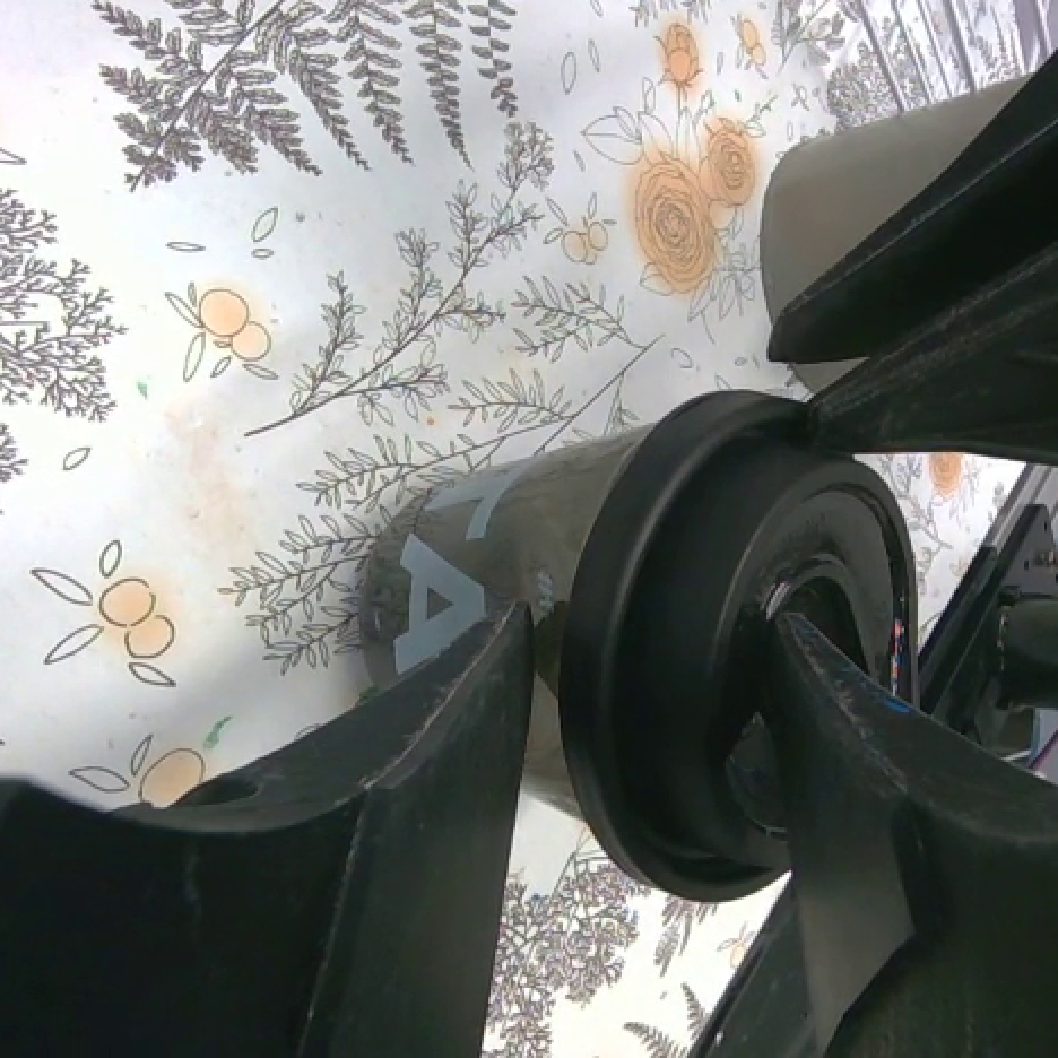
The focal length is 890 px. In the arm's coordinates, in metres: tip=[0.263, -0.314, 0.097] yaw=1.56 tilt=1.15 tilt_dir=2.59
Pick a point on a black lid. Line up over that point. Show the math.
Black lid: at (733, 525)
Going straight down, the gripper lands at: (404, 608)
Gap right in the image ≈ -0.003 m
Gap up in the image ≈ 0.018 m
Image right, in the arm's axes = (cos(yaw), sin(yaw)) = (cos(1.56), sin(1.56)) = (0.011, 1.000)
Image up, in the arm's axes = (-sin(yaw), cos(yaw)) = (-1.000, 0.011)
Move = gap right * image right + gap up * image up = -0.003 * (0.011, 1.000) + 0.018 * (-1.000, 0.011) = (-0.018, -0.003) m
Goal = tip + move = (0.263, -0.314) + (-0.018, -0.003) = (0.245, -0.317) m
Distance to move = sqrt((-0.018)^2 + (-0.003)^2) = 0.018 m
Lined up to begin with (within 0.02 m)? 0.018 < 0.02, so yes
